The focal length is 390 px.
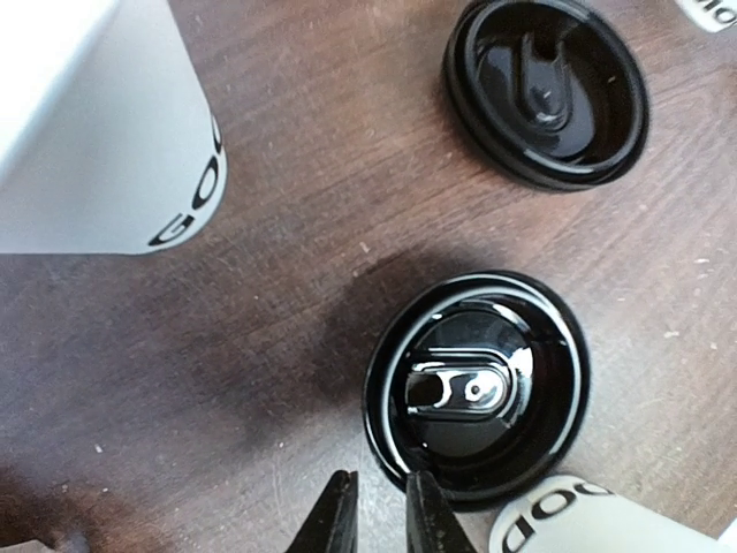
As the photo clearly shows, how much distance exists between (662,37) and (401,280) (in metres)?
0.24

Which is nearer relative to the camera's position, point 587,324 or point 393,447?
point 393,447

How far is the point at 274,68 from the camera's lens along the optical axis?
0.479 ft

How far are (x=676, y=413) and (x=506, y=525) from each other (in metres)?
0.11

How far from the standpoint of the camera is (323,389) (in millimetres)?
145

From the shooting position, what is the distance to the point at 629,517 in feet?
0.33

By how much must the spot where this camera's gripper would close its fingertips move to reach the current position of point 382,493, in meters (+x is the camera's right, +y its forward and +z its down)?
(0.001, 0.052, 0.032)

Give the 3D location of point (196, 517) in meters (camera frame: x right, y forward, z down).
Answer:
(-0.081, 0.138, 0.102)

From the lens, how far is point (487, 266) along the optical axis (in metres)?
0.15

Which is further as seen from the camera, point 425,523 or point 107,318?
point 107,318

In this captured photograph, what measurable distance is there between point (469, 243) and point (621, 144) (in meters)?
0.08

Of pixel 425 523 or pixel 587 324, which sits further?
pixel 587 324

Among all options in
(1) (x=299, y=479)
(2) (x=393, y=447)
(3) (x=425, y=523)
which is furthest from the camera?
(1) (x=299, y=479)

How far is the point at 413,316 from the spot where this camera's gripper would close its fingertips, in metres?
0.05

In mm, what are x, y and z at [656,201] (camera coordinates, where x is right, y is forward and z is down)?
(143, 160, -45)

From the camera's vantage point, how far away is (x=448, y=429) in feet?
0.48

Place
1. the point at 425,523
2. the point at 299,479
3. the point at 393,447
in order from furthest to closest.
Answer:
the point at 299,479, the point at 393,447, the point at 425,523

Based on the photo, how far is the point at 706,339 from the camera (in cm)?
16.2

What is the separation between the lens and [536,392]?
0.15 m

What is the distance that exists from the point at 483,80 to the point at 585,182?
0.06 m

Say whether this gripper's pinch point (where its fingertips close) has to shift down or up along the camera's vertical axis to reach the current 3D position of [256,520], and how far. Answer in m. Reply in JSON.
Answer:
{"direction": "down", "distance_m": 0.046}

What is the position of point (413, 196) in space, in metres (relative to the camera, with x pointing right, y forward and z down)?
(0.014, 0.149, -0.036)

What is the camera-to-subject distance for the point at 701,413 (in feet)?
0.53

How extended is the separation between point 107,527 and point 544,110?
276 mm

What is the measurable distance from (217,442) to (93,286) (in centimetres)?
8.6

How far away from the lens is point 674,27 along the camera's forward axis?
169mm

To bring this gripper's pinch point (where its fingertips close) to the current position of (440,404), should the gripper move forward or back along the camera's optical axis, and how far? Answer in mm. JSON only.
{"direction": "forward", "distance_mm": 45}
